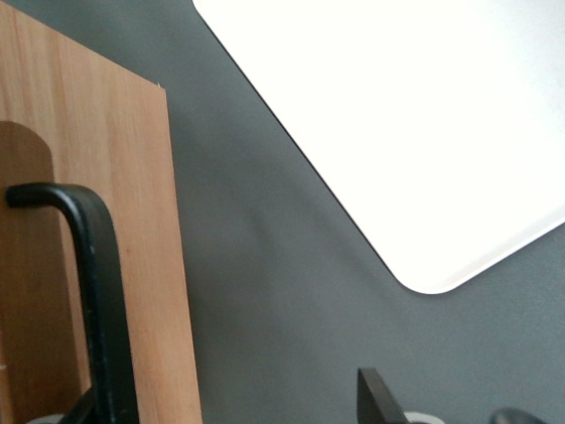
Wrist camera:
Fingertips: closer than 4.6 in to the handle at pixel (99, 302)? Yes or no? Yes.
